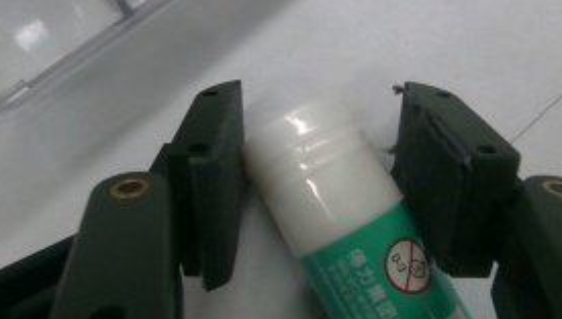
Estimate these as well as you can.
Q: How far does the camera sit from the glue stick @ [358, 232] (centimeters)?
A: Close to 8.1 centimeters.
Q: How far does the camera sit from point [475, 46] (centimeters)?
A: Close to 11.6 centimeters.
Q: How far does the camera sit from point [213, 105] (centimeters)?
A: Close to 8.5 centimeters.
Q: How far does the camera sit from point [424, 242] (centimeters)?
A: Close to 8.3 centimeters.
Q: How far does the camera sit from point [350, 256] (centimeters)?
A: Close to 8.2 centimeters.
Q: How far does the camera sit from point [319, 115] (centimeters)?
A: Close to 8.7 centimeters.
